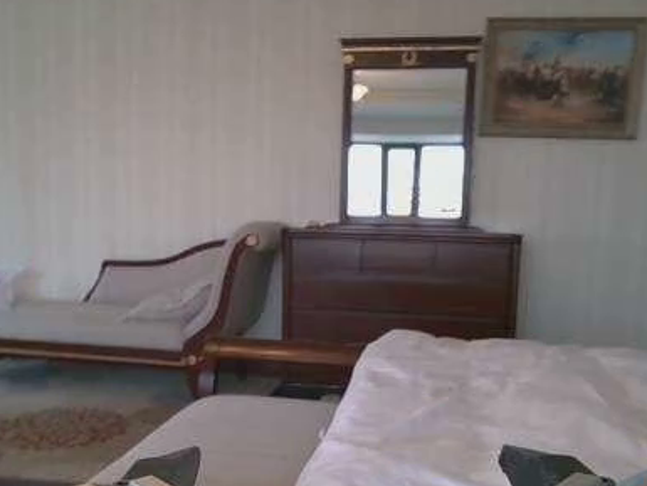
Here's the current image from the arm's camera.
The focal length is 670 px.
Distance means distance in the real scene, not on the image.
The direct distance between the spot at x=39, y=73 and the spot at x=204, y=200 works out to one hundred twenty-seven centimetres.
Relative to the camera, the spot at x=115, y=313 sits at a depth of three hundred forty-seven centimetres.
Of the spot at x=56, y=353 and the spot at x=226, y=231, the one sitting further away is the spot at x=226, y=231.
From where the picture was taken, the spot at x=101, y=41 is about three hundred ninety-nine centimetres away.
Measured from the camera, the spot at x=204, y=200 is three hundred ninety-three centimetres away.
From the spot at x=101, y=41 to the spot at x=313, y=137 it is one hundred thirty-nine centimetres.
